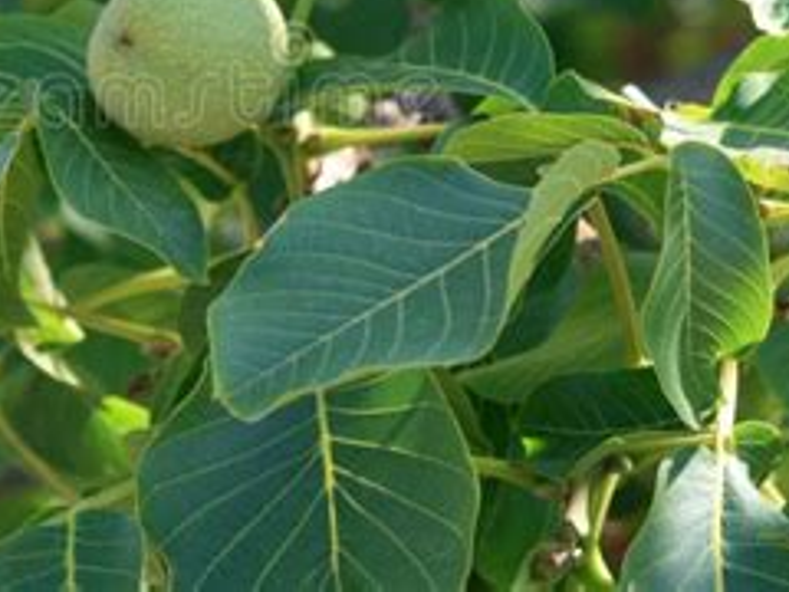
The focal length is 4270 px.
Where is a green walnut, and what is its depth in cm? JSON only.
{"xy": [189, 54], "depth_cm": 92.0}
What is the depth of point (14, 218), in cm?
93.5
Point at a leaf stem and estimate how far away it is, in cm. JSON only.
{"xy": [619, 284], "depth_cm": 91.1}
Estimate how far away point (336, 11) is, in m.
1.22
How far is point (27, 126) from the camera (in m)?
0.91
